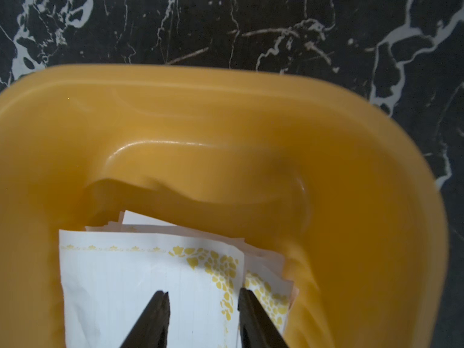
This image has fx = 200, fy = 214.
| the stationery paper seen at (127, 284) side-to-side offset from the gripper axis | 4 centimetres left |
